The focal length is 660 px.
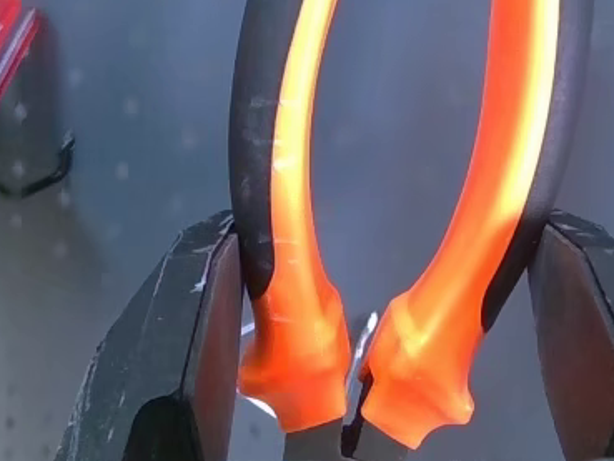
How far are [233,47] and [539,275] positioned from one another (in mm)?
118

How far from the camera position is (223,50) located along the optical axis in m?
0.20

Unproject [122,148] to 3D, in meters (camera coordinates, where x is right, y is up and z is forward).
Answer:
(-0.065, 0.029, 0.236)

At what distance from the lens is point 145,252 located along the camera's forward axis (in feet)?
0.82

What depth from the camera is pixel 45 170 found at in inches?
10.21

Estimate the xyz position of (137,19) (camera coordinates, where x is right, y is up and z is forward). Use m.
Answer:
(-0.054, 0.068, 0.212)

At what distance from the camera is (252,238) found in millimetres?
118

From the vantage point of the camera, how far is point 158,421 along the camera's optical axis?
0.09 meters

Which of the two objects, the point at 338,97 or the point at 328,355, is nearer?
the point at 328,355

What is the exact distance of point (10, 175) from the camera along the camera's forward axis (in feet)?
0.89

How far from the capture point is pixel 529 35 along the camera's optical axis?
109 millimetres

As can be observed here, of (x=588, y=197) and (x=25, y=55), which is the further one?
(x=25, y=55)

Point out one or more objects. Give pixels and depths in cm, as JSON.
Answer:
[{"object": "orange-and-black pliers", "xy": [511, 107], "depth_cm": 11.3}]

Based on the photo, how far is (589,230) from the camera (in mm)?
115

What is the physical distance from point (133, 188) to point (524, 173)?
0.531ft

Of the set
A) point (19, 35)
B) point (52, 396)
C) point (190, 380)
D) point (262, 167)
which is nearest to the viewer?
point (190, 380)

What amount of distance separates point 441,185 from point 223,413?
3.88 inches
